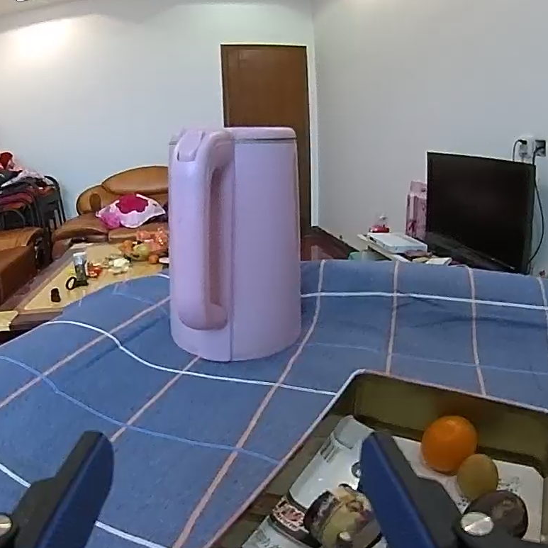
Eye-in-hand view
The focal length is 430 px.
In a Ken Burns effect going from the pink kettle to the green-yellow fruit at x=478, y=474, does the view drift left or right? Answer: Right
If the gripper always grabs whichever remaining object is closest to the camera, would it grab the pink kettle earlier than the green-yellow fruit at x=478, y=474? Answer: No
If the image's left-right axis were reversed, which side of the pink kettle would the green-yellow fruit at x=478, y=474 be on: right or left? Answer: Left
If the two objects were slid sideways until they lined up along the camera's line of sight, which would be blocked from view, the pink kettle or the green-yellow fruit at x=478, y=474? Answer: The pink kettle
